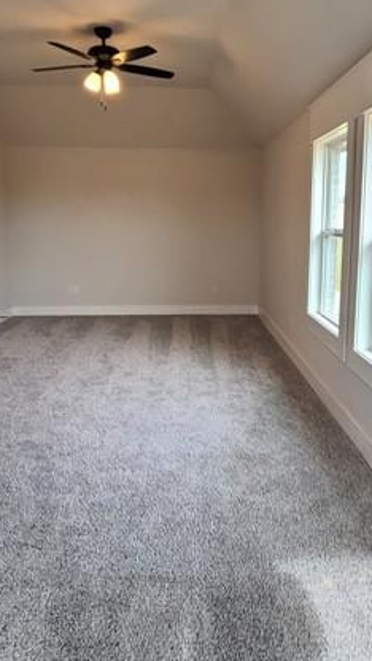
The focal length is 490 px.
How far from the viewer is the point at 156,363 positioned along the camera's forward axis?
460 cm

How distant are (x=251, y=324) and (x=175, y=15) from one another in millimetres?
3640

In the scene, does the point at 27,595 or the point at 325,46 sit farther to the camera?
the point at 325,46

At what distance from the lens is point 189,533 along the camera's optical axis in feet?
7.01

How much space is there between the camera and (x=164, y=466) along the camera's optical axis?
2720mm

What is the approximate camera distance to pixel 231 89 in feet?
15.9

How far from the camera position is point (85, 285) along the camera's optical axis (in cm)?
677

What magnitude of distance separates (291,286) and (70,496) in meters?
3.04

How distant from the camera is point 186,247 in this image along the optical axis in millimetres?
6666

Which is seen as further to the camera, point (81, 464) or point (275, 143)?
point (275, 143)

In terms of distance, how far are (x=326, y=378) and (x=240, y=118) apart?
11.8 feet

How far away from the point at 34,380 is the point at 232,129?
3898 millimetres

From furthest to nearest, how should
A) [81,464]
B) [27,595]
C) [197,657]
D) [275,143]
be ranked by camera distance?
[275,143] → [81,464] → [27,595] → [197,657]

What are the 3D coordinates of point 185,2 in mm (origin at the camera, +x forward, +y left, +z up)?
(3217, 2, 2302)

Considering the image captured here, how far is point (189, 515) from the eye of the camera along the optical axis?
226cm

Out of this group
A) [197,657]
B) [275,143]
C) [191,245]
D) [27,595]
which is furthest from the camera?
[191,245]

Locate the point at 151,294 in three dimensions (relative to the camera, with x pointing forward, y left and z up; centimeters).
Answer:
(681, 46, 53)

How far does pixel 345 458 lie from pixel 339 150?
7.59 feet

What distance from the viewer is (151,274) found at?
6.75 m

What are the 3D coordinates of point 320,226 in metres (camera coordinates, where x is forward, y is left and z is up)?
(3.90, -1.12, 0.87)

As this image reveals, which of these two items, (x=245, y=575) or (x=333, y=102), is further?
(x=333, y=102)

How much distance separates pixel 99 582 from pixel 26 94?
534 cm

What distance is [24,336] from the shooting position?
564 centimetres
